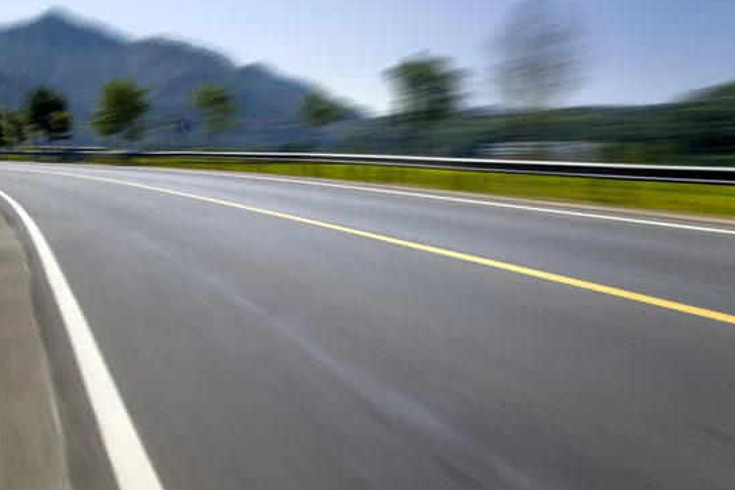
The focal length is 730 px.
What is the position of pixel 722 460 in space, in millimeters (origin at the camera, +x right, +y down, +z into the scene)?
(1445, 881, 2984)

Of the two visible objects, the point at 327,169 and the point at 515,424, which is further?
the point at 327,169

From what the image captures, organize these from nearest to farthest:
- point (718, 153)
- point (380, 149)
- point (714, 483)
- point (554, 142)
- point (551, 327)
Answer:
point (714, 483) → point (551, 327) → point (718, 153) → point (554, 142) → point (380, 149)

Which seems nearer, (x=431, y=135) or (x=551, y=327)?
(x=551, y=327)

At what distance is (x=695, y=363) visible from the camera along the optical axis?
13.6 feet

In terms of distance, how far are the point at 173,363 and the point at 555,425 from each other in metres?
2.38

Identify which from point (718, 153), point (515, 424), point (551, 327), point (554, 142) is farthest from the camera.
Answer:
point (554, 142)

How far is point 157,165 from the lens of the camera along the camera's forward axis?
40.6 m

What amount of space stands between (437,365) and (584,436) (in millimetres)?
1192

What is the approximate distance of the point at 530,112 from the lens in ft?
105

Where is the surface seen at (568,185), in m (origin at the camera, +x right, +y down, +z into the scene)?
(4.62, -1.37, 16.88)

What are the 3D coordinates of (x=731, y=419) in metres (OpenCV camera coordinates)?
(1.68, 0.81, 3.39)

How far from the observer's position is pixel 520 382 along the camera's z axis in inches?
155

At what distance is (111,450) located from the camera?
3.30m

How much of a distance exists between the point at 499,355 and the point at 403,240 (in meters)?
4.62

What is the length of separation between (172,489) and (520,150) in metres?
20.0

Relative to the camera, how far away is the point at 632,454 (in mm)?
3068

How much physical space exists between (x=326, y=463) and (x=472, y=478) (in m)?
0.62

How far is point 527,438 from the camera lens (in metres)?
3.26

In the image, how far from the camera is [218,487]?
9.50ft

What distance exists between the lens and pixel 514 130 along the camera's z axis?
72.2ft

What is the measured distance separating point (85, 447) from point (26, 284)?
4.36 meters
